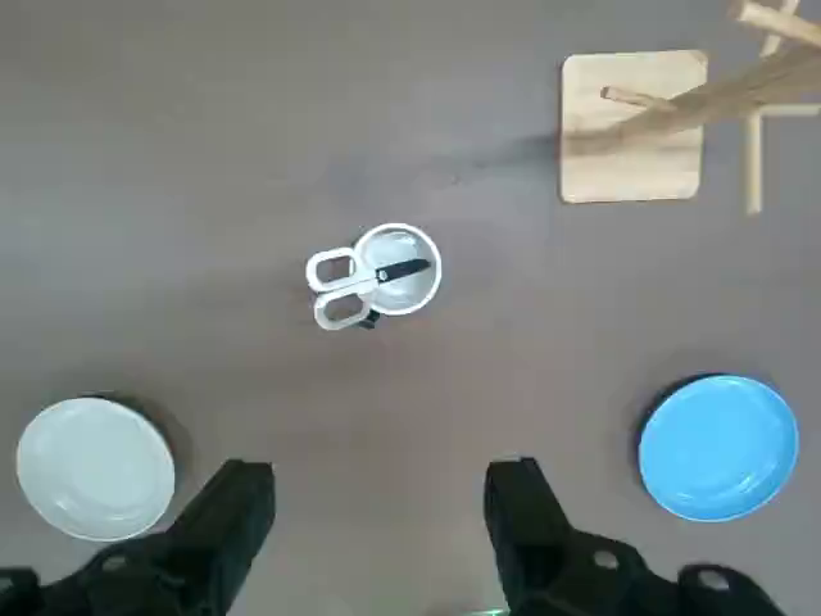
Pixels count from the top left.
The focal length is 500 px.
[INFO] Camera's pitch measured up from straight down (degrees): 11
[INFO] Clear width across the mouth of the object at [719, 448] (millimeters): 184
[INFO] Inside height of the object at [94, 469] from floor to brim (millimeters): 14
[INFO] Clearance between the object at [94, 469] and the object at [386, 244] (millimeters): 281
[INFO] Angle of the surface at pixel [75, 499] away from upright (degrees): 82
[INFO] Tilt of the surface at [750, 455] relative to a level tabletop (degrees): 10
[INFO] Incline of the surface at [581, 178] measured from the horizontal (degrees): 1
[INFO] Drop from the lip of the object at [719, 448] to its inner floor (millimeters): 19
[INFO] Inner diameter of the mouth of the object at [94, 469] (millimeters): 187
